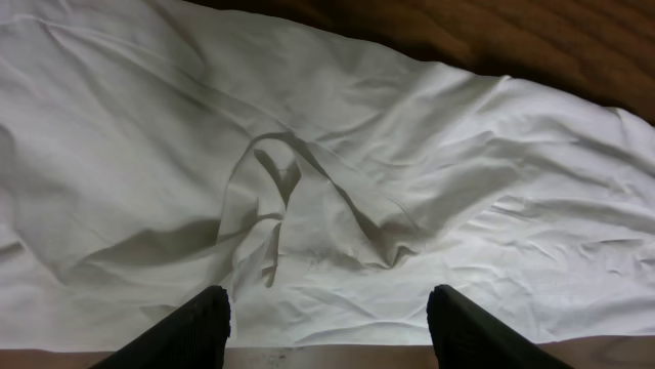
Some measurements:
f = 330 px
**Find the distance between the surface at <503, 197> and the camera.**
Around 20.3 centimetres

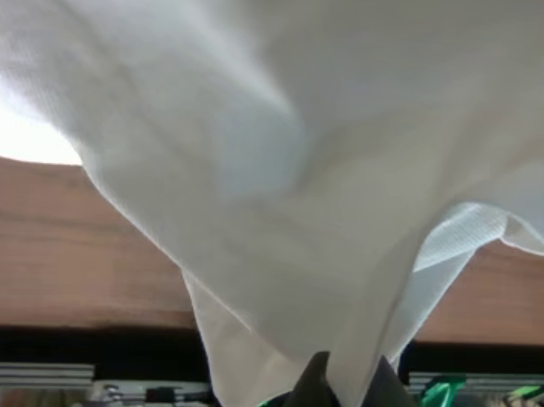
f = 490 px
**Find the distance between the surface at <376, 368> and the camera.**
Around 8.0 centimetres

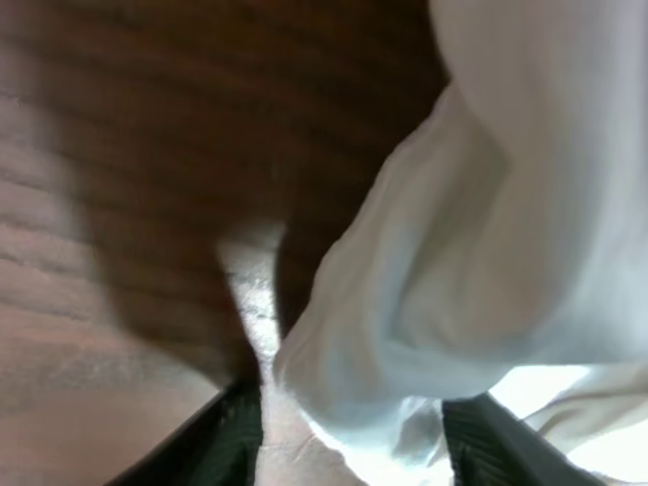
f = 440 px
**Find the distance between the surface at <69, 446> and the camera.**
Around 9.8 centimetres

